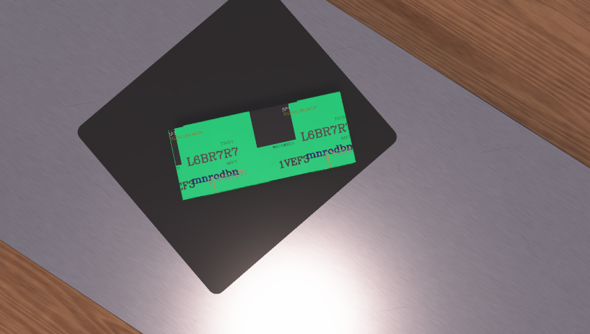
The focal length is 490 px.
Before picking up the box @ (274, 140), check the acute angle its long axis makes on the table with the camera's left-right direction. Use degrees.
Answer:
Approx. 12 deg
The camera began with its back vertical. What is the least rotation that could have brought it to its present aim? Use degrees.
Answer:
Approx. 88 deg
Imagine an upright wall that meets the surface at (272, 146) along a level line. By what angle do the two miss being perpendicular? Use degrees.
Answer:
Approx. 0 deg
